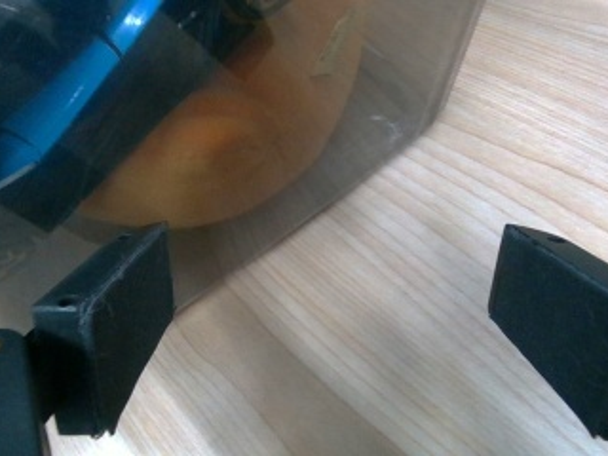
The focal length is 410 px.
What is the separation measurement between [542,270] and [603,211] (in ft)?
0.279

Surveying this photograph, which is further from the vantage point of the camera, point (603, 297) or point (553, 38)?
point (553, 38)

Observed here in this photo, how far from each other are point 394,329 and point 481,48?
142 mm

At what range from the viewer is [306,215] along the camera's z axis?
0.508ft

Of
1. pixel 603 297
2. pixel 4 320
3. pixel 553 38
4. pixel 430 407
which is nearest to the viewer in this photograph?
pixel 603 297

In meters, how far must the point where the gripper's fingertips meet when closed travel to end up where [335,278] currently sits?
0.034

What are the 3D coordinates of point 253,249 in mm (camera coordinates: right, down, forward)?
(-18, 8, 148)

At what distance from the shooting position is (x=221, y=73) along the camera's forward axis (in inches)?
3.28

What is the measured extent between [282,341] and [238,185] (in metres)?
0.053

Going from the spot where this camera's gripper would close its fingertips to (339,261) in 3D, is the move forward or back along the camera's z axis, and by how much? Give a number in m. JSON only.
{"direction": "forward", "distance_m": 0.034}

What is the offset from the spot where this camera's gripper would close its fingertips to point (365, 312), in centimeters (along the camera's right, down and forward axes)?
(1.5, 2.1, 2.4)

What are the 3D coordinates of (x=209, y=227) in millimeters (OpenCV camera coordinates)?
(-26, 0, 114)

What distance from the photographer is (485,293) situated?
0.445ft

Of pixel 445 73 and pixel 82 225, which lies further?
pixel 445 73

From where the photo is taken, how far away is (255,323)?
0.139 meters

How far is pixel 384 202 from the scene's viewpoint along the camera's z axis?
15.7cm

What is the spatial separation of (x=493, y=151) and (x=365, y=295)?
79 millimetres

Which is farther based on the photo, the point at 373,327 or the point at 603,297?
the point at 373,327

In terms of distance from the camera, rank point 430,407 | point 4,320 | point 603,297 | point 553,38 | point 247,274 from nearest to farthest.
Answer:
point 603,297 < point 4,320 < point 430,407 < point 247,274 < point 553,38

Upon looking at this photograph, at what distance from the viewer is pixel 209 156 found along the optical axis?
0.094 meters

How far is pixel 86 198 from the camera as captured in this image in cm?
8.3

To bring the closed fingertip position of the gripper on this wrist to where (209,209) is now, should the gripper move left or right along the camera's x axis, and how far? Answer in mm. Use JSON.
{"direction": "left", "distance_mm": 30}

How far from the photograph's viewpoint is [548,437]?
0.114 metres

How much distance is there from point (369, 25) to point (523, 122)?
0.337ft

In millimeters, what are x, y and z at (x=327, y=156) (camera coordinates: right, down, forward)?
(8, -24, 137)

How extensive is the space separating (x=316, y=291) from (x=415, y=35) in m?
0.084

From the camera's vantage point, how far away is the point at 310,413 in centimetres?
12.3
